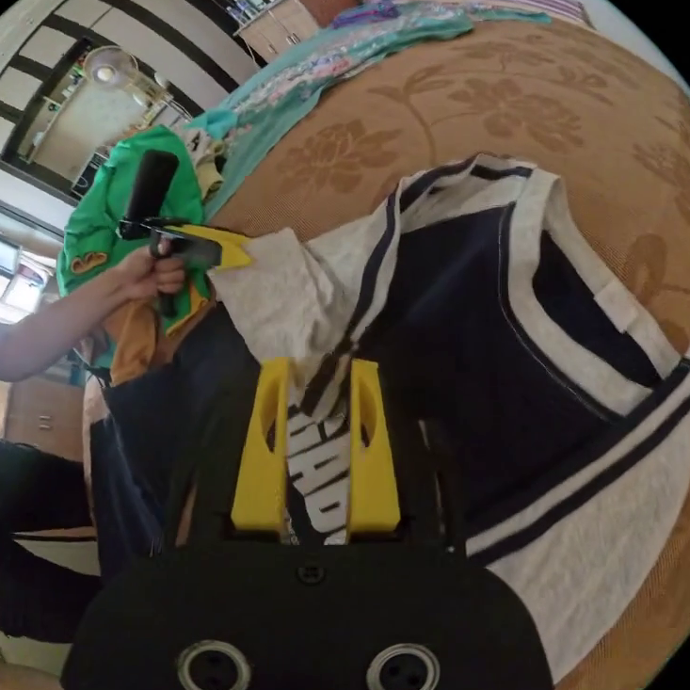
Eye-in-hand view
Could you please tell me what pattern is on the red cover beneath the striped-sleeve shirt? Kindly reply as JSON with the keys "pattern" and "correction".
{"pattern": "flowers and leaves", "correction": "The cover is brown or tan, not red."}

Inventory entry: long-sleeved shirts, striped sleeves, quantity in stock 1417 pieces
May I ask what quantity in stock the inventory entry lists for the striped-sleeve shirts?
1417 pieces

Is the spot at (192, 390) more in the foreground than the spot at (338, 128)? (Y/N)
Y

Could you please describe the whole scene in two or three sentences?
A navy and pale grey shirt with striped sleeves lies on a brown, floral-patterned surface, with a black and yellow gripper in the foreground. On the left, a person's hand holds another black and yellow gripper near the shirt's sleeve. Behind it are a bright green garment and other fabrics, with a room containing a fan and wooden cabinets in the background.

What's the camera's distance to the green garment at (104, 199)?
It's about 37.8 cm away.

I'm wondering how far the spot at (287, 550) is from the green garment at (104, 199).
It comes to 71.7 cm.

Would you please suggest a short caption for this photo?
Sorting clothes with hand-held grippers

